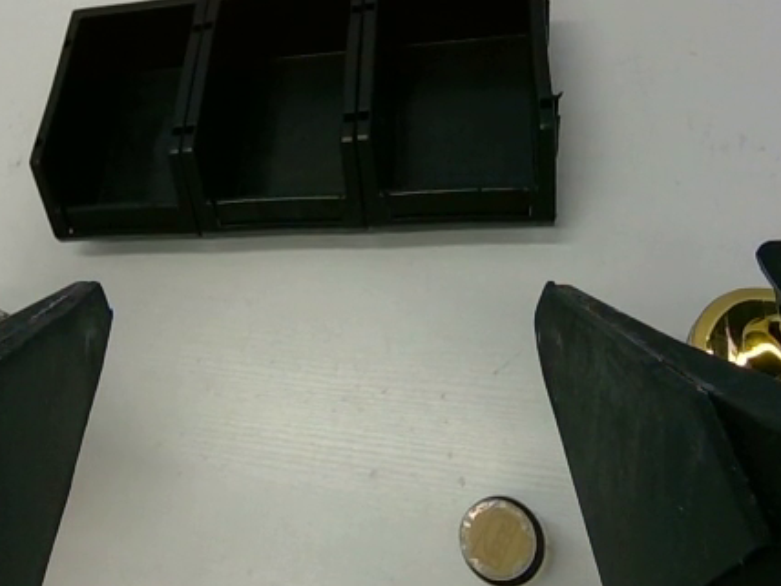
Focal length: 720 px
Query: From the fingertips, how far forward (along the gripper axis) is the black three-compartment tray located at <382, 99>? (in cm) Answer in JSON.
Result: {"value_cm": 29.4}
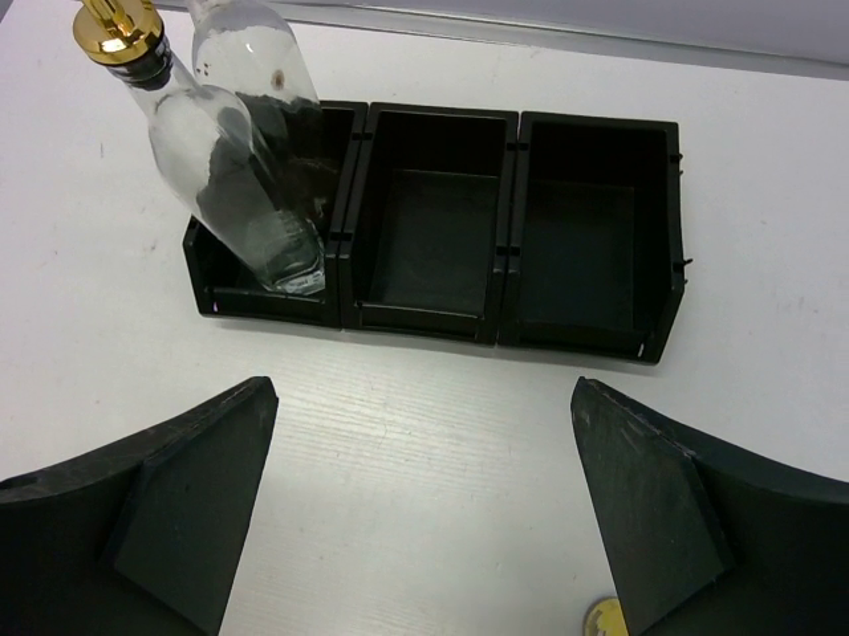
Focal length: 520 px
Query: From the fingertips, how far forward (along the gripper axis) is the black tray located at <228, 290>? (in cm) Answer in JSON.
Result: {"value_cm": 20.4}
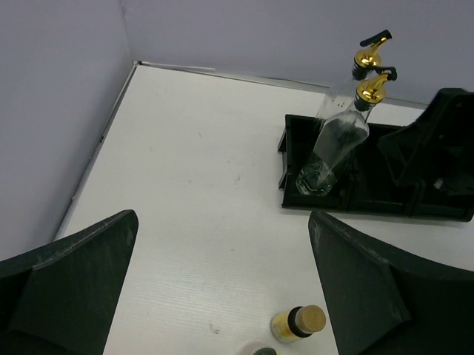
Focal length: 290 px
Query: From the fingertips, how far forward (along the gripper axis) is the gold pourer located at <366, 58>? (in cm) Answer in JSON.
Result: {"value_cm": 28.5}
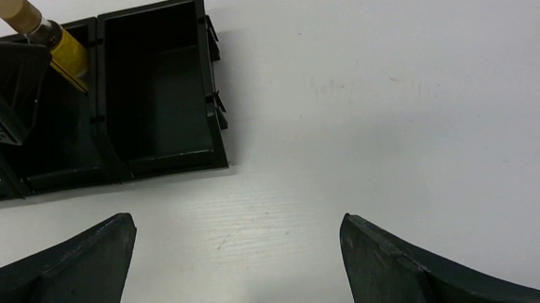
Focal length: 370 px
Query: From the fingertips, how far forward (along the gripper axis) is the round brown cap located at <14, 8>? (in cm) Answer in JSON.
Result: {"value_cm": 24.1}
